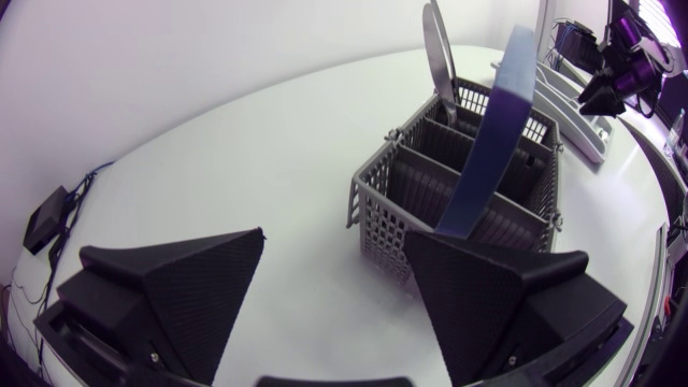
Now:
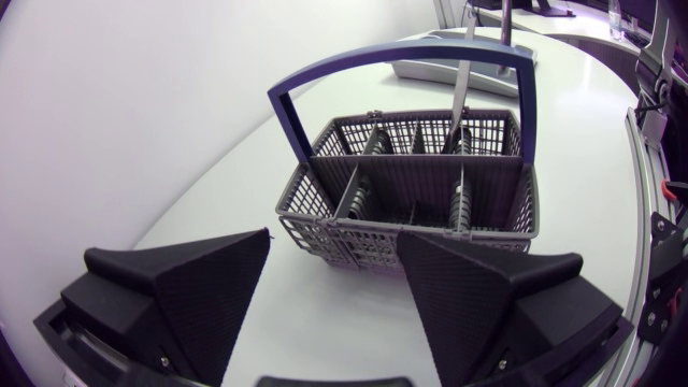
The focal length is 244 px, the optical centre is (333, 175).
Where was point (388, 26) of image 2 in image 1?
[482, 28]
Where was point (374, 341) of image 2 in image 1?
hidden
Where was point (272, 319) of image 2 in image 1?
[335, 312]
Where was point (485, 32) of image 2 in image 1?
[569, 85]
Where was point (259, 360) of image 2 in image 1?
[303, 361]
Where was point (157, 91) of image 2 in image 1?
out of view
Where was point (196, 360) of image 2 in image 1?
on the gripper
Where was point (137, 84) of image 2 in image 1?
out of view
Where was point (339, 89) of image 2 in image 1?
hidden
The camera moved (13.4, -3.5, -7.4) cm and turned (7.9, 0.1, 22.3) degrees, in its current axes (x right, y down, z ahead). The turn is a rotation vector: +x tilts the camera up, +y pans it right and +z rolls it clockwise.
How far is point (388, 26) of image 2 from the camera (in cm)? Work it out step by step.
Match in image 1: (482, 28)
Lens distortion: too large to triangulate
Depth by eye ≈ 91.5 cm
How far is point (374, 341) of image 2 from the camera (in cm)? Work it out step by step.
Match in image 1: hidden, so can't triangulate
Depth by eye ≈ 20.7 cm
